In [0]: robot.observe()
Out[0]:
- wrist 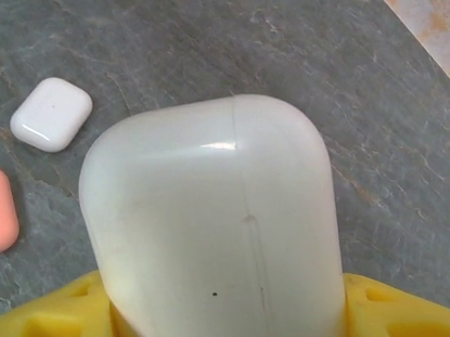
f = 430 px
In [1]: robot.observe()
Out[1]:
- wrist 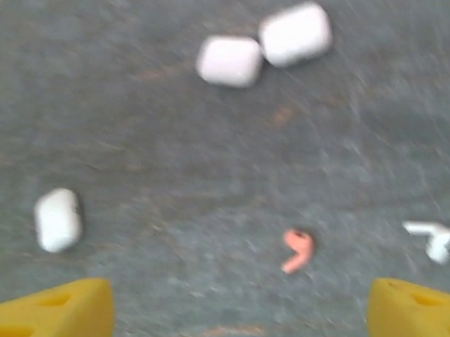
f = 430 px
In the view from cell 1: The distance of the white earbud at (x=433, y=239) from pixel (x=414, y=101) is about 4.0 inches.
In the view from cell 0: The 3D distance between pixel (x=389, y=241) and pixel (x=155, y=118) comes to 14.4 inches.
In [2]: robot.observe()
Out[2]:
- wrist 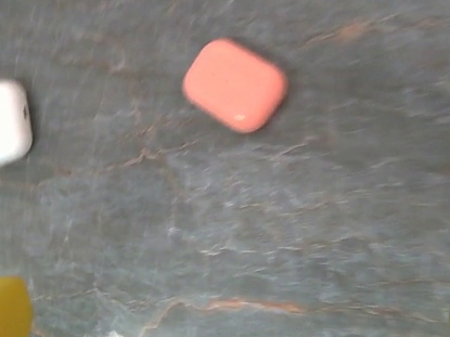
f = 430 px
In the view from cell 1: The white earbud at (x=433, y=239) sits 10.5 inches from the camera.
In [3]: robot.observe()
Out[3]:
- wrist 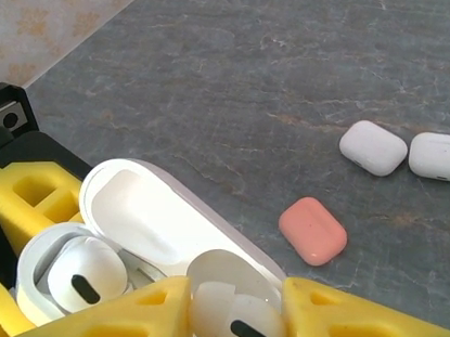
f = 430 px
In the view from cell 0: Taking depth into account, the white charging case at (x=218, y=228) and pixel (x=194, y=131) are 0.6 inches apart.
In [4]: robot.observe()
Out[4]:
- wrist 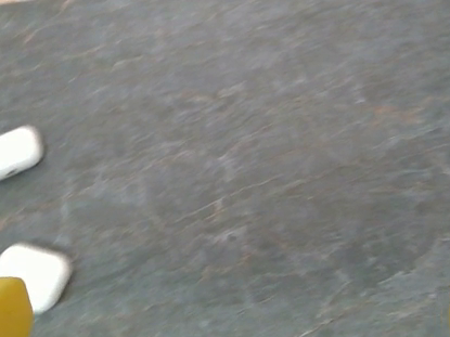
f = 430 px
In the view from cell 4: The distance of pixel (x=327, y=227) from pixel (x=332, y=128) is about 3.9 inches.
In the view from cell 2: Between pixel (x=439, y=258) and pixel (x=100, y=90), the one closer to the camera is pixel (x=439, y=258).
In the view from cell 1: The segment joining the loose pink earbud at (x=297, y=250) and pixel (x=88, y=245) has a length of 8.5 inches.
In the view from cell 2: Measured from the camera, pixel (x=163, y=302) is 10.2 inches away.
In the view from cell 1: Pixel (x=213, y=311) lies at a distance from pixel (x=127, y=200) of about 5.5 inches.
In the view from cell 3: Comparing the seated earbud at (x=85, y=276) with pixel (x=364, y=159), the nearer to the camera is the seated earbud at (x=85, y=276).
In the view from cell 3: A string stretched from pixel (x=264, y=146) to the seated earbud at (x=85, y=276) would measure 14.9 inches.
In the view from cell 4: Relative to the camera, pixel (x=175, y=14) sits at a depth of 20.0 inches.
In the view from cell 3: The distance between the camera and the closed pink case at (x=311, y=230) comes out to 14.7 inches.
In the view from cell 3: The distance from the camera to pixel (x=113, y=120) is 21.6 inches.
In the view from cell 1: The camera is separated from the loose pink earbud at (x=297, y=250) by 12.3 inches.
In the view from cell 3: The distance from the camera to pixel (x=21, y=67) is 27.9 inches.
